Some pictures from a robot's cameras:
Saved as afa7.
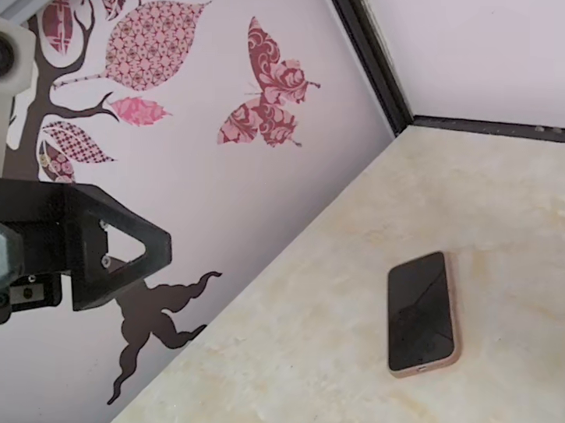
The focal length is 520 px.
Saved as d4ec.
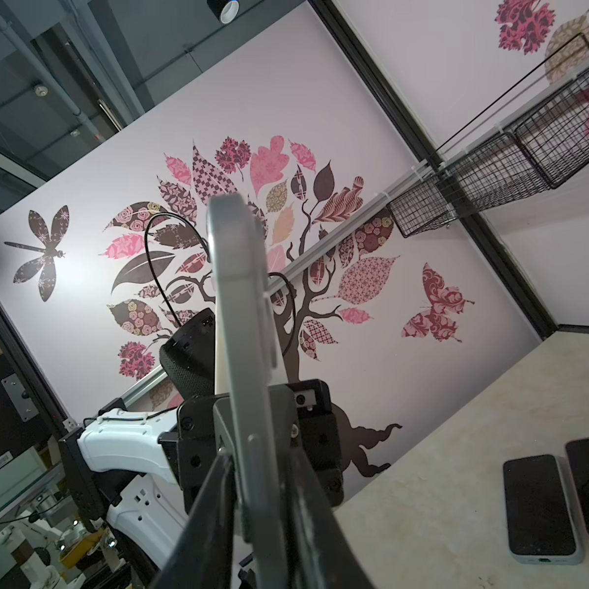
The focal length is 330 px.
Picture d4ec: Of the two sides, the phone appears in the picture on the right.
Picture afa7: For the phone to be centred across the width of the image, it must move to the left.
